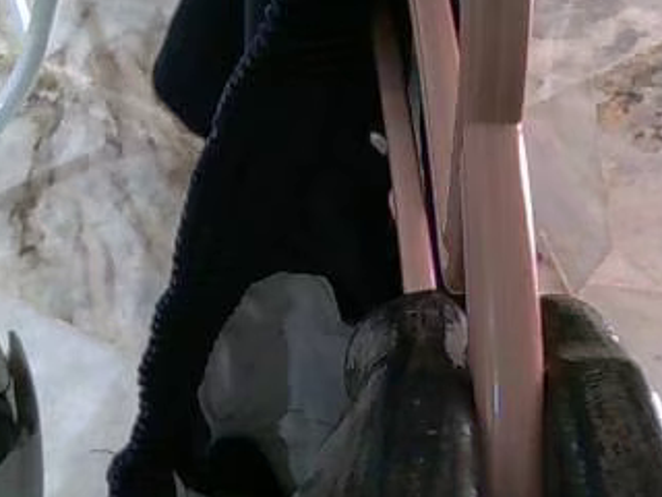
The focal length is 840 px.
Between point (648, 75) and point (514, 11), the object deeper in the scene is point (648, 75).
From the lens, point (503, 114) is about eight centimetres away.
Point (598, 100) is at a depth of one hundred ten centimetres.
Point (466, 460) is at a depth of six centimetres.
The distance from the camera to point (518, 187) comes out to seven centimetres.
A string stretched from point (503, 114) to point (466, 460) would measure three centimetres.
Along the camera's viewing axis, point (489, 493) is six centimetres out.
In the real scene, point (648, 75) and point (518, 187) are separated by one hundred sixteen centimetres, point to point.
